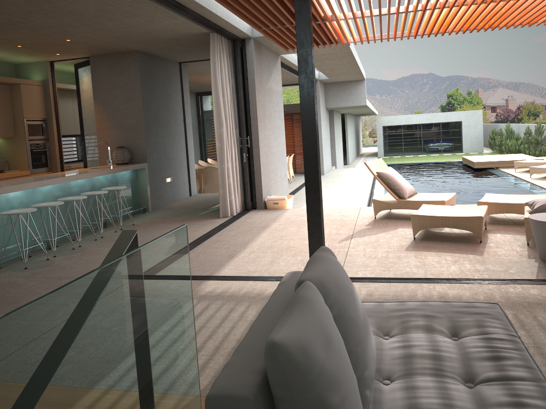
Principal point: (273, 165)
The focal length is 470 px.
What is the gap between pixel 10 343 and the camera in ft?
3.52

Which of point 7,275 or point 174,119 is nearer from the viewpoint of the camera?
point 7,275

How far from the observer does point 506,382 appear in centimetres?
169

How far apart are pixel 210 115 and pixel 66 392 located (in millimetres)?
16893

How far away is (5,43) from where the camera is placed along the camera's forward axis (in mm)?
7256

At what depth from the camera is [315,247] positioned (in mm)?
3970

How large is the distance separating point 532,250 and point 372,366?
3835mm

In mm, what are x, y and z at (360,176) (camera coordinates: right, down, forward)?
(2813, 371, 15111)

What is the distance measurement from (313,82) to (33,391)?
3.12 metres

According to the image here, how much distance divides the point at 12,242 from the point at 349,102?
43.9 ft

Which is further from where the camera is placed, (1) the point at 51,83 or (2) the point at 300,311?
(1) the point at 51,83

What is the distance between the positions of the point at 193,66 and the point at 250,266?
7.25 m

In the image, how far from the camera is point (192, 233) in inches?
257

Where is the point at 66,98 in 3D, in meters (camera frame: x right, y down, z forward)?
(-4.40, -1.42, 10.03)

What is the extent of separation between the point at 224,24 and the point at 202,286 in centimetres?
419

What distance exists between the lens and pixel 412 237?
18.3 ft

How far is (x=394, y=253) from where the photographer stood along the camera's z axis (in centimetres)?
494

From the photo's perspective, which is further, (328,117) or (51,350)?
(328,117)

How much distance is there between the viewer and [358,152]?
35631 millimetres

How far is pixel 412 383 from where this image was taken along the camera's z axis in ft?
5.69

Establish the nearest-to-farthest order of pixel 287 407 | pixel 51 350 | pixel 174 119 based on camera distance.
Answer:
pixel 287 407
pixel 51 350
pixel 174 119

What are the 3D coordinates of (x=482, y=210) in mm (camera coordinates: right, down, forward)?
(2456, 530, 5530)

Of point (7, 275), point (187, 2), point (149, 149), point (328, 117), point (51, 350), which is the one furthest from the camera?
point (328, 117)
